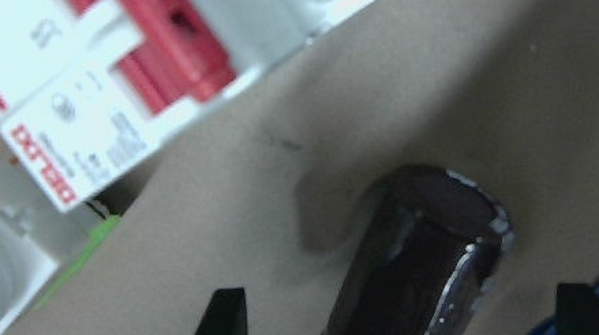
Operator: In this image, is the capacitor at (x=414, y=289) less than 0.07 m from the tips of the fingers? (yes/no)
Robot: Yes.
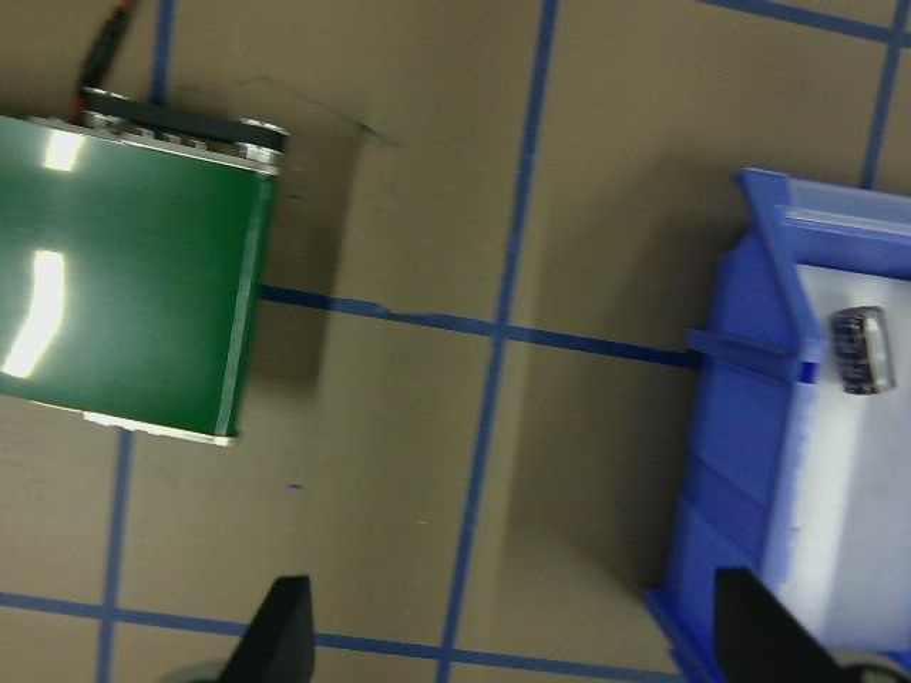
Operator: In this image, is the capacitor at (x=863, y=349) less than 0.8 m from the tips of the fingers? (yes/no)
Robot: Yes.
